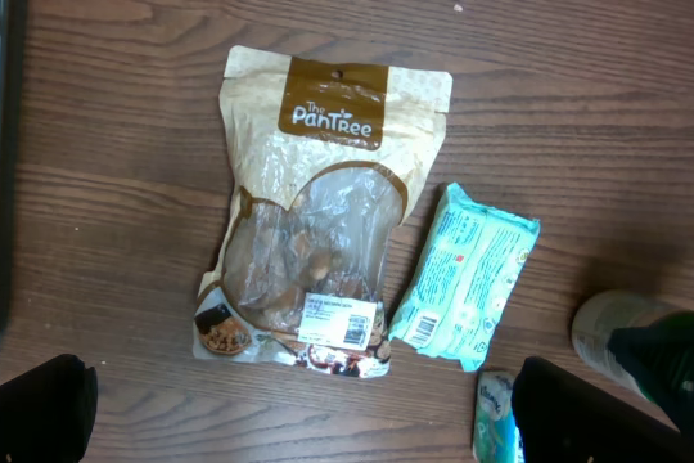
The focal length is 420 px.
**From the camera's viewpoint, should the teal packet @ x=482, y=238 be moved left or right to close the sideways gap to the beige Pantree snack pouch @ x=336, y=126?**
left

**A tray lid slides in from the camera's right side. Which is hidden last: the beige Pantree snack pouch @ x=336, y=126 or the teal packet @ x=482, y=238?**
the beige Pantree snack pouch

